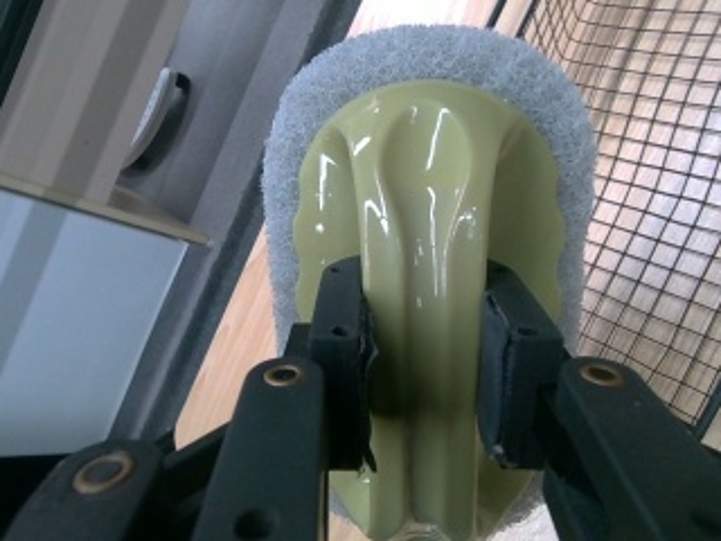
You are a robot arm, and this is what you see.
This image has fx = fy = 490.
Q: Tell me the distance from the viewpoint to the spot at pixel <152, 163>. Roughly is fine. Reply in plain English.
A: The camera is separated from the spot at pixel <152, 163> by 1.8 metres.
Q: which one is more distant the glossy pale-green handle seen at <429, 204> or the spot at pixel <120, 348>
Reply in plain English.
A: Out of the glossy pale-green handle seen at <429, 204> and the spot at pixel <120, 348>, the one further from the camera is the spot at pixel <120, 348>.
Q: From where the camera sits, does the spot at pixel <100, 330> lie nearer than the spot at pixel <575, 204>?
A: no
Q: nearer the camera? the spot at pixel <120, 431> or the spot at pixel <34, 210>
Reply in plain English.
A: Weighing the spot at pixel <120, 431> against the spot at pixel <34, 210> for camera distance, the nearer is the spot at pixel <34, 210>.
Q: Let me check the distance from the glossy pale-green handle seen at <429, 204> to the spot at pixel <152, 163>. Roughly is fine. Reply in plain English.
A: The segment joining the glossy pale-green handle seen at <429, 204> and the spot at pixel <152, 163> has a length of 2.0 metres.
Q: Compute the depth of the spot at pixel <255, 66> in camera coordinates. Roughly is fine. Reply in plain English.
A: Looking through the camera, the spot at pixel <255, 66> is about 1.6 metres away.
Q: I'm wondering how far the spot at pixel <120, 348> is from the spot at pixel <34, 210>. Roughly is fine. Reply in plain English.
A: A string stretched from the spot at pixel <34, 210> to the spot at pixel <120, 348> would measure 0.5 metres.
